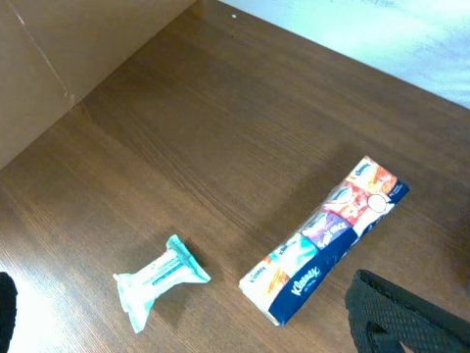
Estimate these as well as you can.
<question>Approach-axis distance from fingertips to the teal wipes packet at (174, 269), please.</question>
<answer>~26.6 centimeters</answer>
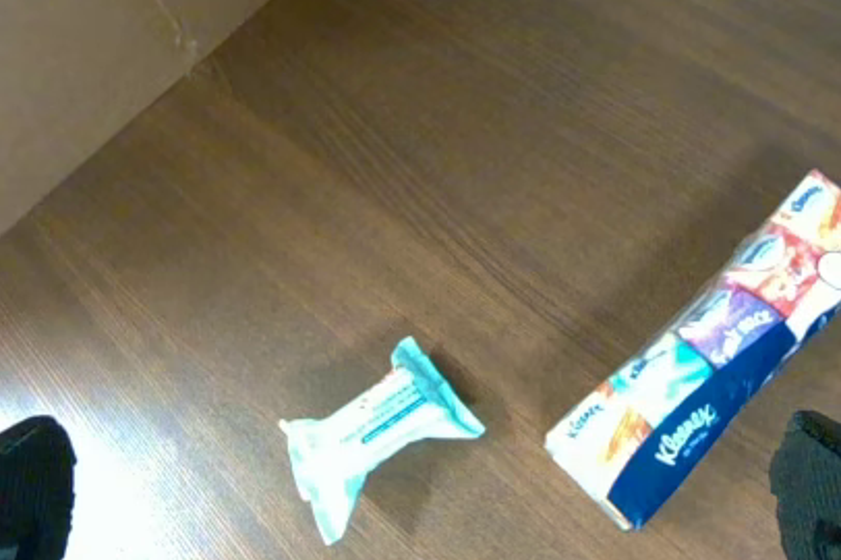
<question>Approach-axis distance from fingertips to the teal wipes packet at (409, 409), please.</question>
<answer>~26.6 centimeters</answer>
